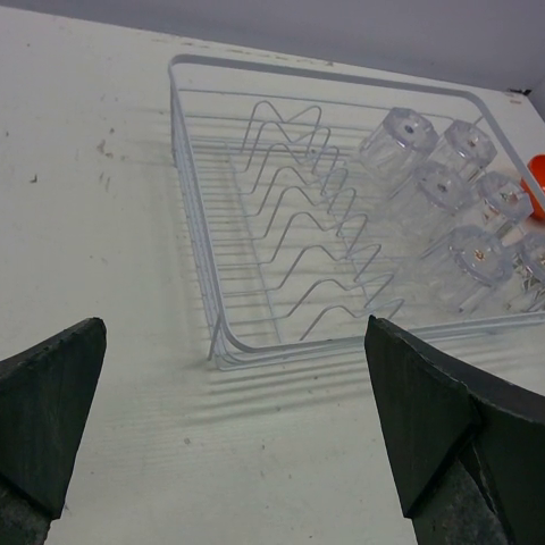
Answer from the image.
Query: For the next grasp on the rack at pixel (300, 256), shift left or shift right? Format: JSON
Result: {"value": "right"}
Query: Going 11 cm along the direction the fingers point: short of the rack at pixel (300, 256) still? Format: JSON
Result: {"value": true}
